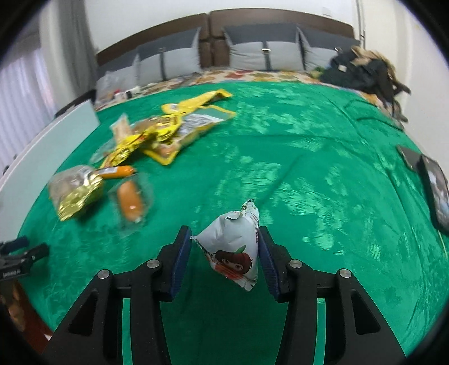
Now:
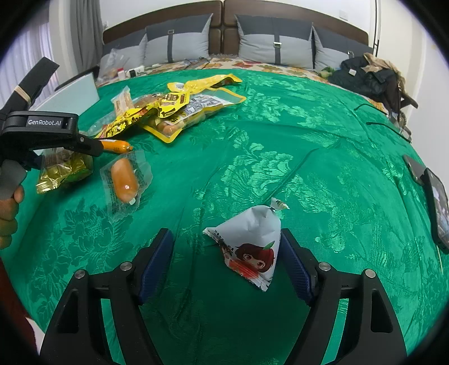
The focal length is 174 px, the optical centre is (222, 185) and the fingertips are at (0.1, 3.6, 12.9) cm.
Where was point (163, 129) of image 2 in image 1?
[160, 152]
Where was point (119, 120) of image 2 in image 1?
[121, 148]
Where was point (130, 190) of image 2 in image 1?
[136, 210]
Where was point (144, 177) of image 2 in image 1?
[148, 198]
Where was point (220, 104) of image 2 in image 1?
[211, 123]
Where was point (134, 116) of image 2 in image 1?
[134, 143]
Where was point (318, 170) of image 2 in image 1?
[305, 174]
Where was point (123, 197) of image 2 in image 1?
[130, 216]
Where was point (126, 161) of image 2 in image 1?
[131, 183]
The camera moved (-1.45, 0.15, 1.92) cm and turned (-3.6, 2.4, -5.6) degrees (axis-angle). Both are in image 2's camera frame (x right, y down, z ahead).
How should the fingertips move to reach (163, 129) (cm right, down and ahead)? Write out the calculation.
In image 1: (160, 152)
Lens distortion: small
With the camera's turn undone = (160, 152) rotated by (3.6, -2.4, 5.6) degrees = (155, 133)
Disparity in x = 155 - 163 = -8 px, too small to triangulate
Depth by eye ~ 19.7 cm
Right of the camera ~ -7.3 cm
Down from the camera ~ -6.9 cm
From the fingertips = (right, down, depth) - fingertips = (-7.3, -6.9, 19.7) - (0.1, 3.6, 12.9) = (-7.4, -10.5, 6.8) cm
Would closing now pinch that exact spot? no
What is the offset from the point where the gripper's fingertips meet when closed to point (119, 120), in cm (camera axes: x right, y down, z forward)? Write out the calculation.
In image 1: (121, 148)
Lens distortion: too large to triangulate
Depth by eye ~ 21.8 cm
Right of the camera ~ -15.8 cm
Down from the camera ~ -10.0 cm
From the fingertips = (right, down, depth) - fingertips = (-15.8, -10.0, 21.8) - (0.1, 3.6, 12.9) = (-15.9, -13.6, 8.9) cm
Would closing now pinch that exact spot? no
